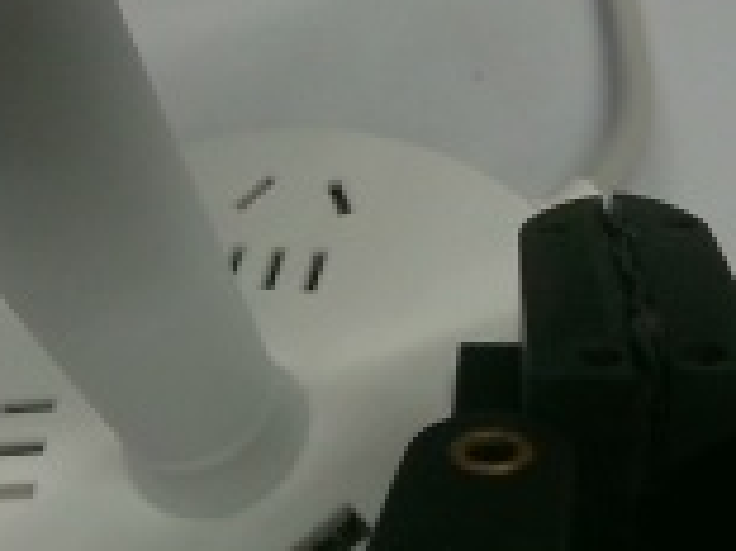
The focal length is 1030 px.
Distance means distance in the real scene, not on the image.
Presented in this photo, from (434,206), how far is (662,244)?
0.066 m

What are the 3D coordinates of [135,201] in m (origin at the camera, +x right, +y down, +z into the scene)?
(-0.021, -0.007, 0.099)

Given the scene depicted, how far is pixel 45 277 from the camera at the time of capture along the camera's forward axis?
101mm

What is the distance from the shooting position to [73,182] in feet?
0.309

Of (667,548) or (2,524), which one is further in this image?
(2,524)

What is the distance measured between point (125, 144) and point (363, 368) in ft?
0.193

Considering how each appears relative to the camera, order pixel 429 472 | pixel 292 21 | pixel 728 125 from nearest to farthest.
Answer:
pixel 429 472 < pixel 728 125 < pixel 292 21

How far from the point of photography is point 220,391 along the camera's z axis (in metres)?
0.123

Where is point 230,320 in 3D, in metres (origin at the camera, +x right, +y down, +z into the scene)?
(-0.015, 0.005, 0.119)

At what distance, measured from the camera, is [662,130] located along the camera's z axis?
0.659 feet

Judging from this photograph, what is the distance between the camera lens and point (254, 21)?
23.9 centimetres

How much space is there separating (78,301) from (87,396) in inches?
0.81

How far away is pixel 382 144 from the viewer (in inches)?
6.63

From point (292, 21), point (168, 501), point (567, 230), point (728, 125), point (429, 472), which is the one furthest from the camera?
point (292, 21)

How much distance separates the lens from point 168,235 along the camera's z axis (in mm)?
105

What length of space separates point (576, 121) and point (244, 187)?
7.4 centimetres

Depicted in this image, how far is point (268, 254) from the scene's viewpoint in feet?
0.520

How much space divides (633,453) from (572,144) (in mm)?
133

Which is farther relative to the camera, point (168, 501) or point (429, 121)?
point (429, 121)

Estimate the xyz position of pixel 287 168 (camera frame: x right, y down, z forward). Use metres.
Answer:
(-0.012, -0.017, 0.169)

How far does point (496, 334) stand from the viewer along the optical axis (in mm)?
144

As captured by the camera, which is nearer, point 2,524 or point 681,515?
point 681,515
